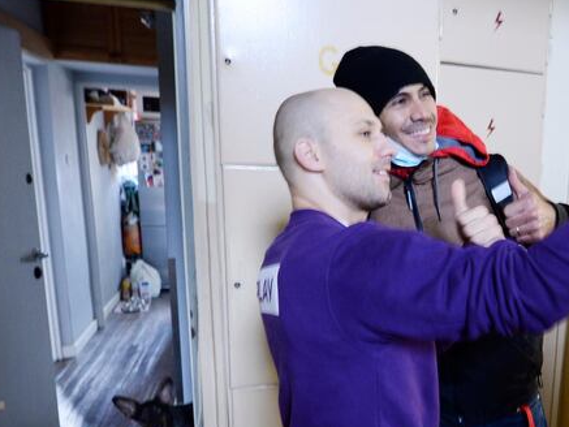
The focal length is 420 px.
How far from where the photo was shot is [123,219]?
5.25 meters

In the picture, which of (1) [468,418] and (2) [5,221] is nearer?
(1) [468,418]

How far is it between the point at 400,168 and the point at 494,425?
31.6 inches

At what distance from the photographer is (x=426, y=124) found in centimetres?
111

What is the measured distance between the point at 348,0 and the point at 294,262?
104 centimetres

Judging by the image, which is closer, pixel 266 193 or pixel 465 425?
pixel 465 425

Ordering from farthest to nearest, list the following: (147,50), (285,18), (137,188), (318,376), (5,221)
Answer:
1. (137,188)
2. (147,50)
3. (5,221)
4. (285,18)
5. (318,376)

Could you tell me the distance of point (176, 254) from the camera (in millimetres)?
1999

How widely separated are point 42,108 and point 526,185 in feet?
11.3

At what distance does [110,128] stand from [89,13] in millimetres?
1717

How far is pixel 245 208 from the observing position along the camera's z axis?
4.76 feet

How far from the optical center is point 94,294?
165 inches

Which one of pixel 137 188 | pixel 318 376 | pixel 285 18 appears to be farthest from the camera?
pixel 137 188

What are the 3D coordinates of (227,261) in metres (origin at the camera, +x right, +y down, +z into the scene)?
(-0.19, 0.16, 1.47)

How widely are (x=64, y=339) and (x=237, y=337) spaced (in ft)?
8.94

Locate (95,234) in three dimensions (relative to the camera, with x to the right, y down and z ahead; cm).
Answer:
(-175, 20, 415)

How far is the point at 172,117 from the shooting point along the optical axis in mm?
2173

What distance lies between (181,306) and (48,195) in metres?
2.00

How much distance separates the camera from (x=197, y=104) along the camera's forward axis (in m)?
1.43

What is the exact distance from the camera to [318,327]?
0.74 meters

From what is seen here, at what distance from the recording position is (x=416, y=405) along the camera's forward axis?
785 mm

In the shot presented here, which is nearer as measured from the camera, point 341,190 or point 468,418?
point 341,190

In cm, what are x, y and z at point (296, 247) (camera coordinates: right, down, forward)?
(3, 6, 78)
